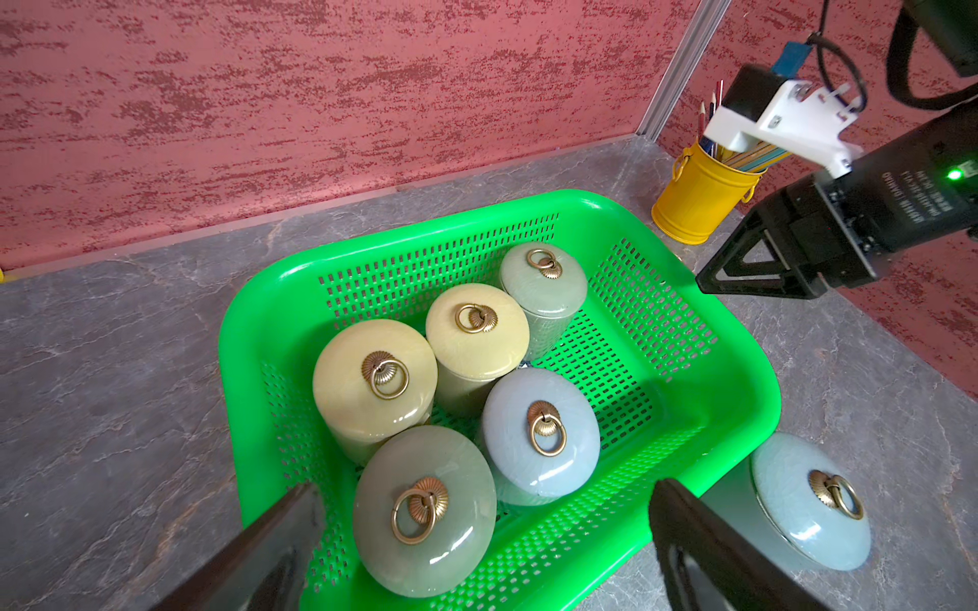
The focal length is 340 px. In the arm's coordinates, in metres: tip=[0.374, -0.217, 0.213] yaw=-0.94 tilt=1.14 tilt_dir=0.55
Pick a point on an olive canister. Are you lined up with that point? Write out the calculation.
Olive canister: pixel (424, 512)
Spot straight below the gripper: (451, 542)
Gap right in the picture ~ -0.015 m
Gap up in the picture ~ 0.011 m
Picture right, in the arm's axes = (cos(yaw), sin(yaw)) = (cos(-0.94), sin(-0.94)) = (0.590, -0.808)
Picture up, in the arm's axes = (-sin(yaw), cos(yaw)) = (0.808, 0.590)
Move = gap right * picture right + gap up * picture up = -0.015 * (0.590, -0.808) + 0.011 * (0.808, 0.590) = (0.000, 0.019) m
New position = tip + move = (0.374, -0.217) + (0.000, 0.019) = (0.374, -0.198) m
Length of the move = sqrt(0.000**2 + 0.019**2) = 0.019 m
Lined up (within 0.02 m)? 0.019 < 0.02, so yes
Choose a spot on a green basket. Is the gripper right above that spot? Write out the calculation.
Green basket: pixel (742, 380)
Spot straight below the gripper: (451, 542)
Gap right in the picture ~ 0.233 m
Gap up in the picture ~ 0.107 m
Picture right, in the arm's axes = (cos(yaw), sin(yaw)) = (cos(-0.94), sin(-0.94)) = (0.590, -0.808)
Picture up, in the arm's axes = (-sin(yaw), cos(yaw)) = (0.808, 0.590)
Move = gap right * picture right + gap up * picture up = 0.233 * (0.590, -0.808) + 0.107 * (0.808, 0.590) = (0.224, -0.125) m
New position = tip + move = (0.374, -0.217) + (0.224, -0.125) = (0.598, -0.342) m
Length of the move = sqrt(0.224**2 + (-0.125)**2) = 0.257 m
Lined up (within 0.02 m)? 0.257 >= 0.02, so no
